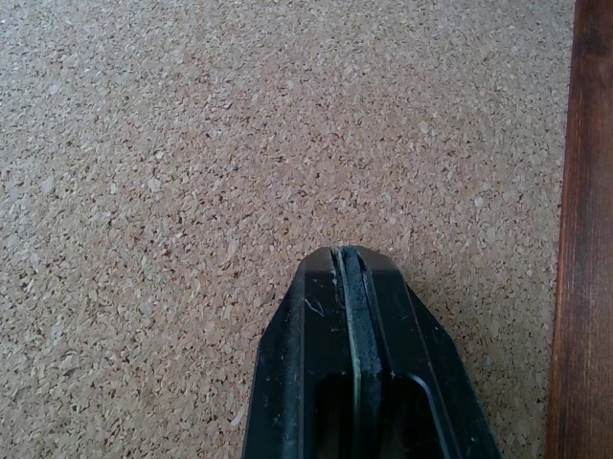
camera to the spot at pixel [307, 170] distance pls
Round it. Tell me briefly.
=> The distance between the lens and the spot at pixel [307, 170] is 0.12 meters.
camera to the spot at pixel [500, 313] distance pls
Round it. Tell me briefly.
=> The distance between the lens and the spot at pixel [500, 313] is 0.10 meters.
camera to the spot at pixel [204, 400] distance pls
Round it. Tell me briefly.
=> The distance between the lens and the spot at pixel [204, 400] is 0.09 meters.
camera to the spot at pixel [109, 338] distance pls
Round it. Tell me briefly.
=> The distance between the lens and the spot at pixel [109, 338] is 0.10 meters.
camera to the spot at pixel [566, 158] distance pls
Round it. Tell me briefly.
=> The distance between the lens and the spot at pixel [566, 158] is 0.12 meters.
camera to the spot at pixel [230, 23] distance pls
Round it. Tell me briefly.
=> The distance between the lens and the spot at pixel [230, 23] is 0.14 meters.
